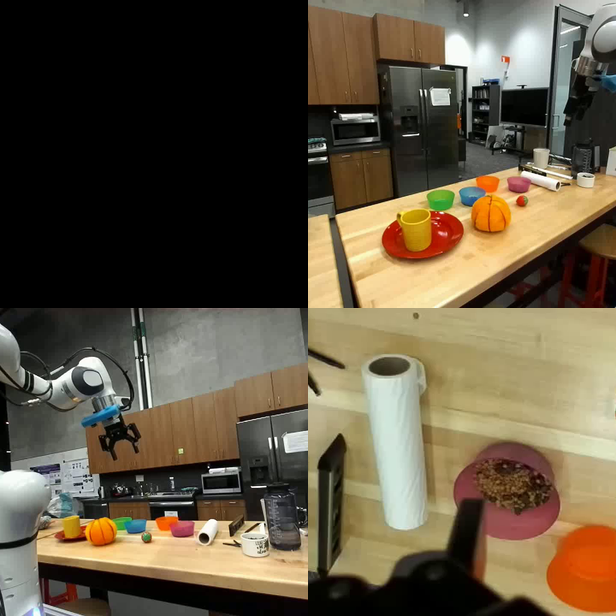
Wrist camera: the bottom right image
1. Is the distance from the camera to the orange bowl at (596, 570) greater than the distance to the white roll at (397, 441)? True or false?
True
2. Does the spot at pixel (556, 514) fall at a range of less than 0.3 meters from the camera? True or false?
False
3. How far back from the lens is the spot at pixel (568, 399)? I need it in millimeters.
It's about 533 millimeters away.
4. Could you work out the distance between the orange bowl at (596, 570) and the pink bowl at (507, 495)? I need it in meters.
roughly 0.165 meters
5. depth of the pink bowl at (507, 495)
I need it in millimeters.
Depth: 614 millimeters.
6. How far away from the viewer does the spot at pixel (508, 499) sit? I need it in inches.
I'd estimate 24.3 inches.
